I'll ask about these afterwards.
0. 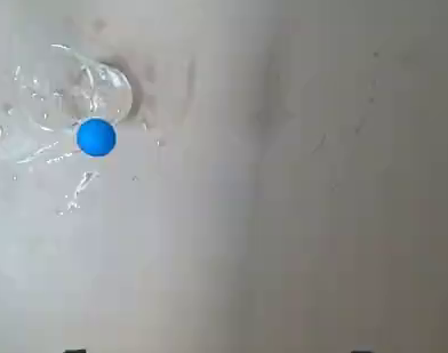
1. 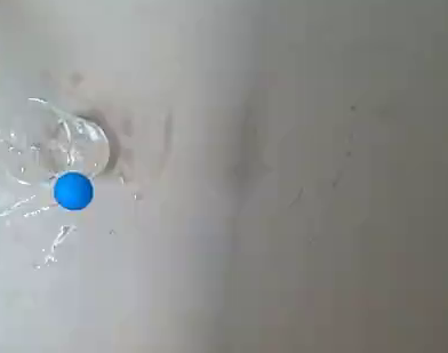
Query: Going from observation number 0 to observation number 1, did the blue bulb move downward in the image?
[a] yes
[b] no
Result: [a] yes
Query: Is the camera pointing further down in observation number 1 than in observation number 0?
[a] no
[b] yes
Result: [a] no
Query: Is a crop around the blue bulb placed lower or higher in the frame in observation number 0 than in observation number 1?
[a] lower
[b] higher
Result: [b] higher
